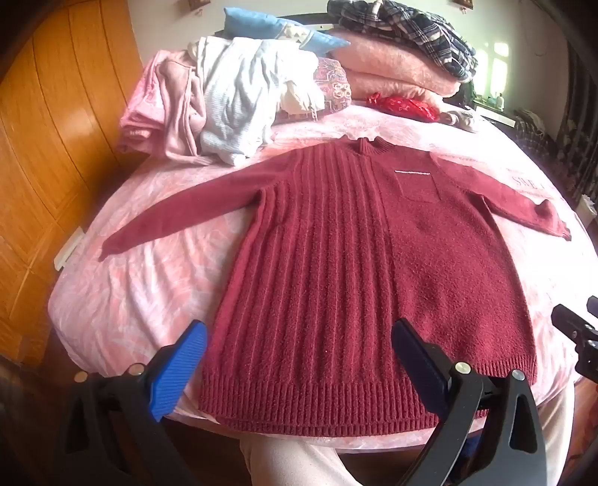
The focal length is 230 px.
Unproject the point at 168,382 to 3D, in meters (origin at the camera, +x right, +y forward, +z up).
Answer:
(-0.050, 0.068, -0.049)

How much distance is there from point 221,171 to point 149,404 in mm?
578

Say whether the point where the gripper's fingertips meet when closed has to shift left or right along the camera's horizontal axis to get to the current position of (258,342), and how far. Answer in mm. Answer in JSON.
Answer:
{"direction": "left", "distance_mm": 47}

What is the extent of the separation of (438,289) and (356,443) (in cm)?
22.6

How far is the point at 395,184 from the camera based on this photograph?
418 millimetres

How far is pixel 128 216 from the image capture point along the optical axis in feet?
1.600

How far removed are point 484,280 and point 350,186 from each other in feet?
0.973

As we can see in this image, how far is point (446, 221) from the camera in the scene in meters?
0.349

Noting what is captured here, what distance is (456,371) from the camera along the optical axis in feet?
0.198

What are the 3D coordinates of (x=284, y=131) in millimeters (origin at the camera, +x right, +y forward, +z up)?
(-45, 654, 388)

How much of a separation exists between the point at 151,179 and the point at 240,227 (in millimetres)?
454

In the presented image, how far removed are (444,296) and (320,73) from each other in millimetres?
726

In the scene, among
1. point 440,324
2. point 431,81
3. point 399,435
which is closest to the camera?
point 399,435

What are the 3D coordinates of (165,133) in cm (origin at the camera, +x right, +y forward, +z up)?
(-38.5, 51.5, 34.6)

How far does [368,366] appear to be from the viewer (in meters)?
0.227

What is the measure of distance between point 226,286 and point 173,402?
9.52 inches

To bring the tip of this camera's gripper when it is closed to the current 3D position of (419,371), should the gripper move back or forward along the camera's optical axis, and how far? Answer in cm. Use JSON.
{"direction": "back", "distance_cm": 5.4}

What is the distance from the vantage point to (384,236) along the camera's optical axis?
337mm

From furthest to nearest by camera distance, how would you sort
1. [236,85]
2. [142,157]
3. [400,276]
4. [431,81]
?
[142,157]
[431,81]
[236,85]
[400,276]

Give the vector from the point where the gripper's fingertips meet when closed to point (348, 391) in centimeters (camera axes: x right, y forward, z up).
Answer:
(5.4, 8.0, -11.2)

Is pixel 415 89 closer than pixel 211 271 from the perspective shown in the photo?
No

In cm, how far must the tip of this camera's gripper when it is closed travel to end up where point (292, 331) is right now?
14.6

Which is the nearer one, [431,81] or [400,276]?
[400,276]

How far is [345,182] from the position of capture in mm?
428

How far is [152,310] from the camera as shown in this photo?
0.998 ft

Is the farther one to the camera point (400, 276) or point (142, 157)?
point (142, 157)

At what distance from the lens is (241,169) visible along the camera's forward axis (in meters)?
0.528
